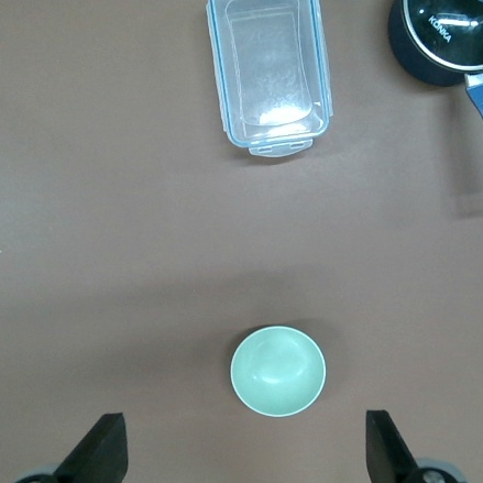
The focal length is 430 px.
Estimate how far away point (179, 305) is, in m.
0.64
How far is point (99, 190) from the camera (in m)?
0.61
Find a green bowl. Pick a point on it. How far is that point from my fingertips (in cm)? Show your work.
Where the fingertips would meet: at (246, 420), depth ≈ 16.4 cm
Green bowl: at (277, 369), depth ≈ 64.4 cm
Forward = object depth - fingertip depth = 64.4 - 16.4 = 48.0 cm
Right of the fingertips ≈ 1.6 cm
Down from the fingertips ≈ 9.6 cm
Total distance = sqrt(forward^2 + right^2 + down^2) = sqrt(48.0^2 + 1.6^2 + 9.6^2) = 49.0 cm
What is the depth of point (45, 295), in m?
0.64
